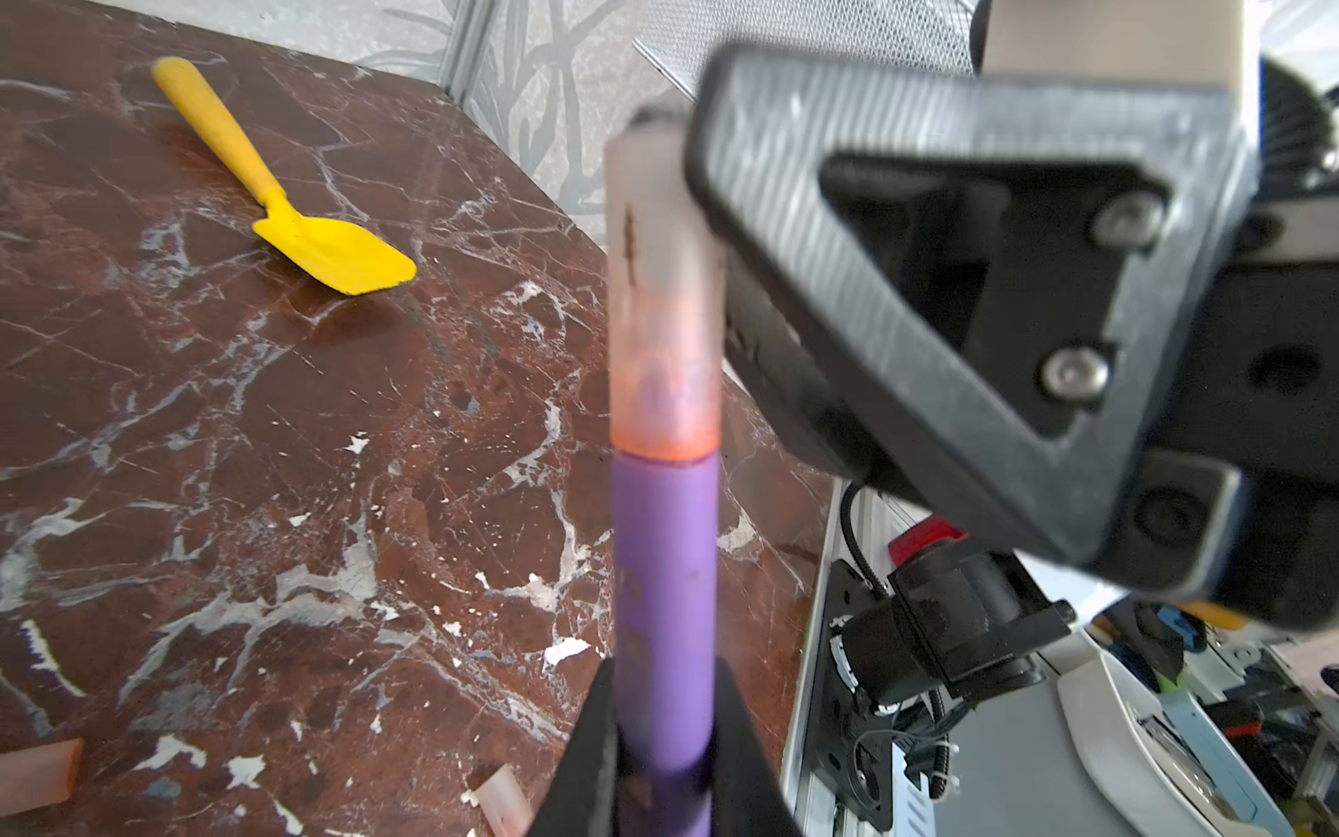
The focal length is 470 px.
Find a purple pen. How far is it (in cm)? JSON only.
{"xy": [667, 283], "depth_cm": 5.3}
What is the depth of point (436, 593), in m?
0.240
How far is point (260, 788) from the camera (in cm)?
16.7
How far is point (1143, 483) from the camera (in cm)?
6.8
